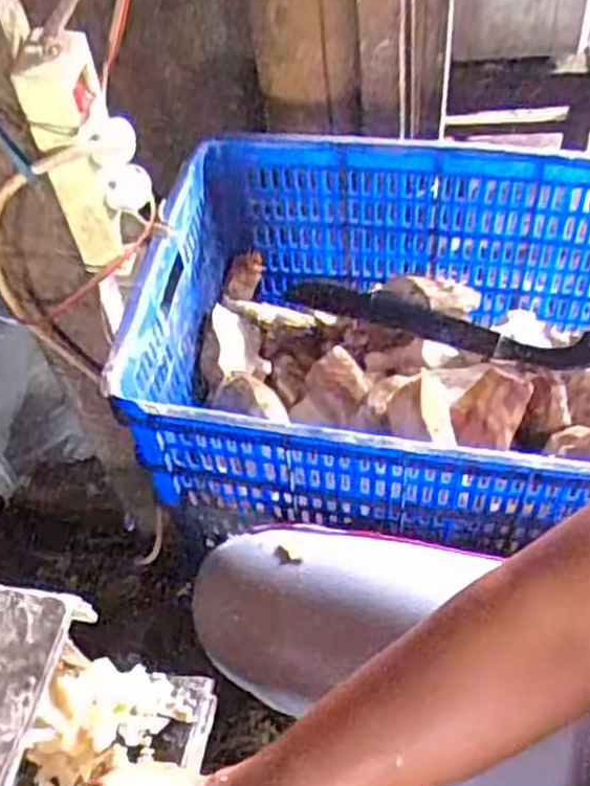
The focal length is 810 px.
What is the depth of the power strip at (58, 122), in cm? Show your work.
Edges: (30, 43), (105, 266)
Physical size: about 18.9 cm
Size in the image = sqrt((105 - 30)^2 + (266 - 43)^2) = 235 px
Distance from the camera = focal length * physical size / size in the image = 810 * 18.9 / 235 = 65.1 cm
